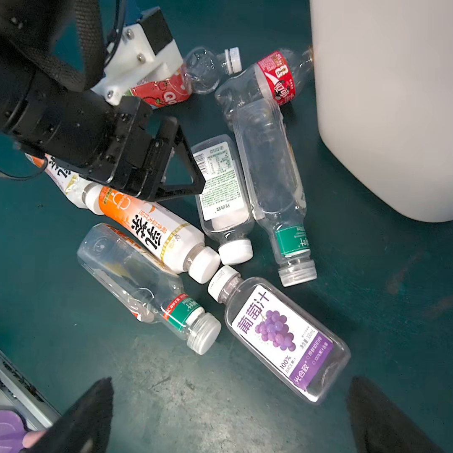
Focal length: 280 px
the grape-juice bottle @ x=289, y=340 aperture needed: 65 millimetres.
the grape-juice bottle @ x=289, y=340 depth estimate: 286 millimetres.
